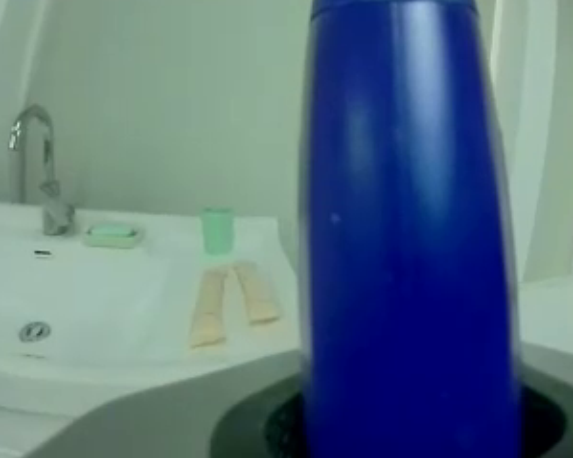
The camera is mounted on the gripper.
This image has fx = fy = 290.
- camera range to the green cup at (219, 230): 66cm
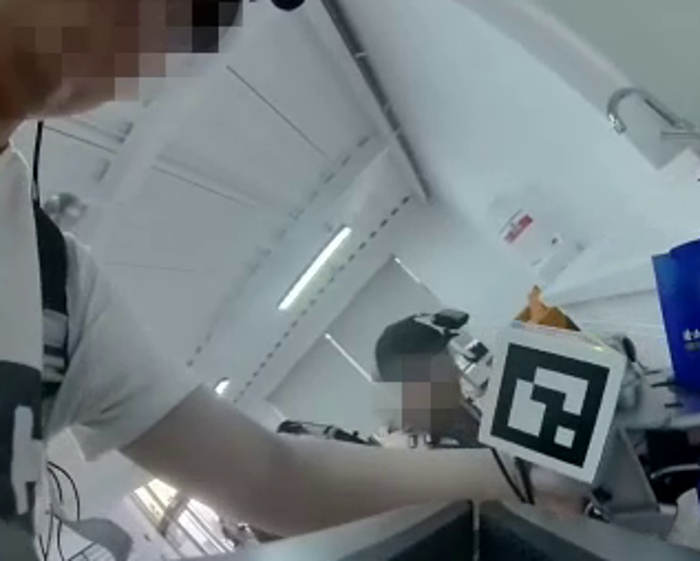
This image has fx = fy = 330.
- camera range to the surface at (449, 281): 465cm
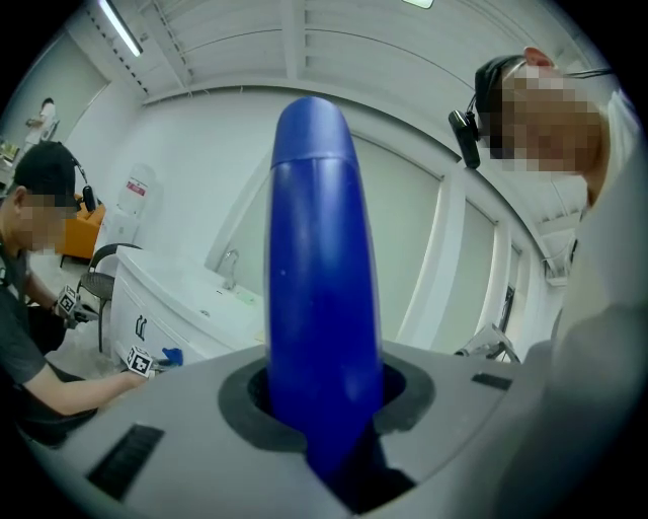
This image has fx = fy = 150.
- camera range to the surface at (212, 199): 99cm
